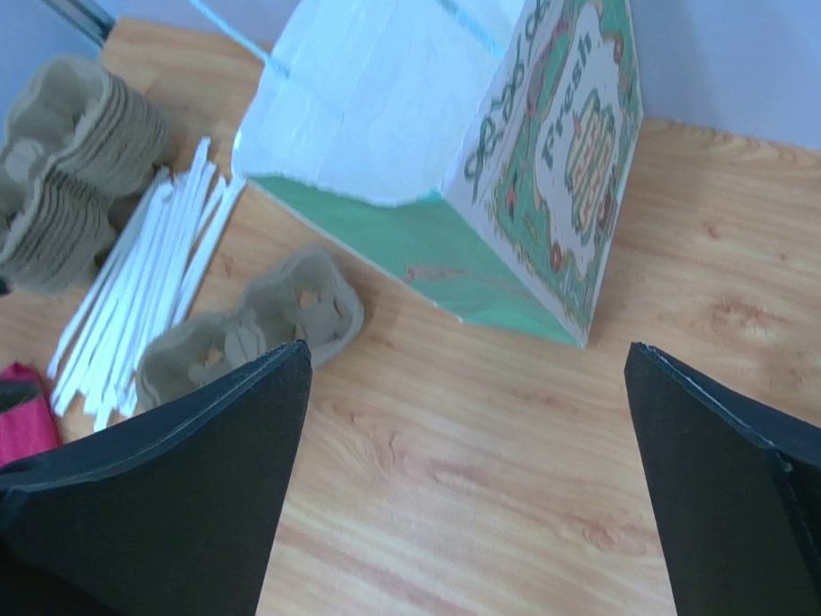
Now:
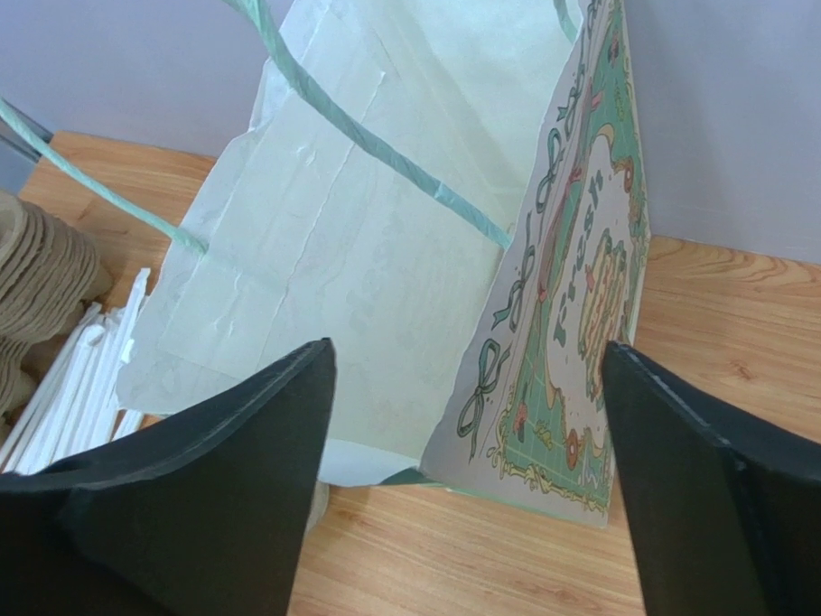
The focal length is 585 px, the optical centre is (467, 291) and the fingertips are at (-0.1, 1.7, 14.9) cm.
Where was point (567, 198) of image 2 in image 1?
[555, 43]
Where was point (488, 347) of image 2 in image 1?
[487, 123]
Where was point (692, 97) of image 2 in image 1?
out of view
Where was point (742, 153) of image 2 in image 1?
[718, 34]
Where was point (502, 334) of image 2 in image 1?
[497, 119]
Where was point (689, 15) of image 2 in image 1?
out of view
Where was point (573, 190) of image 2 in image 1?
[560, 38]
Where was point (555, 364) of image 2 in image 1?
[542, 179]
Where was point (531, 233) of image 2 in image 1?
[521, 53]
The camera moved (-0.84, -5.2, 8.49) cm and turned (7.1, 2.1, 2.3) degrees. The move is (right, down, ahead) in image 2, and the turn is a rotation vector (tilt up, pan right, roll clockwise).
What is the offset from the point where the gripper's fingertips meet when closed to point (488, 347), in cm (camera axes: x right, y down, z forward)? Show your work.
Same point in image 1: (487, 123)
Lens distortion: small
Corrected for the turn = (487, 123) rotated by (-7.1, -2.1, -2.3) degrees = (460, 199)
Shift in y = 199 - 347 = -148 px
Pixels from centre = 199 - 291 = -92 px
Depth = (focal length * move down - pixels from centre * move ahead) / shift = (585 * (-5.2) - (-92) * 8.49) / (-148) = (-3042 - (-781.08)) / (-148) = -2260.92 / (-148) = 15.3 cm
Right of the camera = (x - centre x) * depth / focal length = (488 - 467) * 15.3 / 585 = 0.5 cm
Down from the camera = (y - centre y) * depth / focal length = (347 - 291) * 15.3 / 585 = 1.5 cm
From the fingertips = (right, down, depth) - fingertips = (0.5, 1.5, 15.3) - (-0.1, 1.7, 14.9) = (0.6, -0.2, 0.4) cm
Between the fingers? yes
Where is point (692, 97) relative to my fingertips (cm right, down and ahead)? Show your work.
Same point in image 1: out of view, so can't triangulate
Estimated depth: about 29.9 cm
Right of the camera = (x - centre x) * depth / focal length = (692 - 467) * 29.9 / 585 = 11.5 cm
Down from the camera = (y - centre y) * depth / focal length = (97 - 291) * 29.9 / 585 = -9.9 cm
From the fingertips = (right, down, depth) - fingertips = (11.5, -9.9, 29.9) - (-0.1, 1.7, 14.9) = (11.6, -11.6, 15.0) cm
Between the fingers? no
